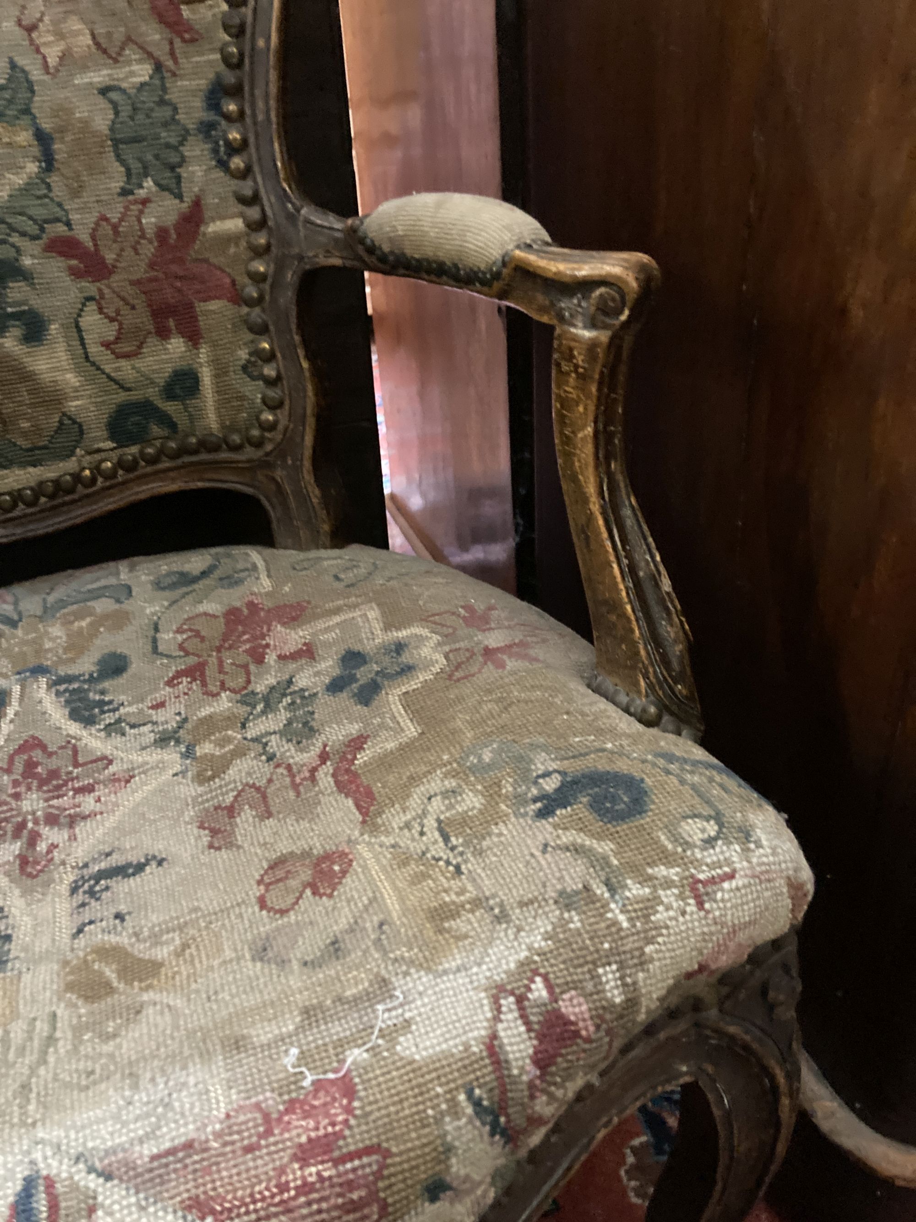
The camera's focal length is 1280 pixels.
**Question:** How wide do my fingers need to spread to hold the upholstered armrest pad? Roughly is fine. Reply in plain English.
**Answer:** That'd be about 5 centimeters.

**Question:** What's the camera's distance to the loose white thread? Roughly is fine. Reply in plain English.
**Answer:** I'd say 58 centimeters.

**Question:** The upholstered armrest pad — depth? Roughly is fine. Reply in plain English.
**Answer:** The camera is 79 centimeters from the upholstered armrest pad.

